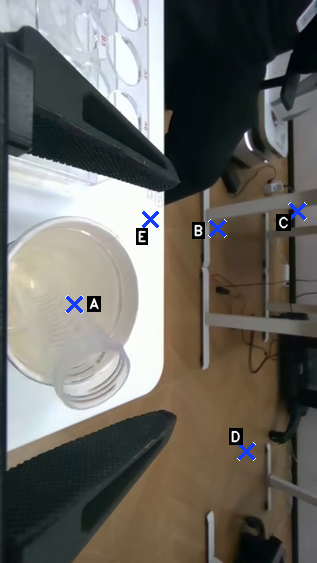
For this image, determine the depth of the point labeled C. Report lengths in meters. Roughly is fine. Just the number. 2.9
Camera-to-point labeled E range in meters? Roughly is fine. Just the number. 0.3
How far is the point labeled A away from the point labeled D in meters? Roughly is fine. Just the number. 2.4
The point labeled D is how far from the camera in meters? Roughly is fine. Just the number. 2.1
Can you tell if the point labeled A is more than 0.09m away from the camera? yes
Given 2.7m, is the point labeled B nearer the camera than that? yes
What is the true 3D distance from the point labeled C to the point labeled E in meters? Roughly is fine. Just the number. 3.0
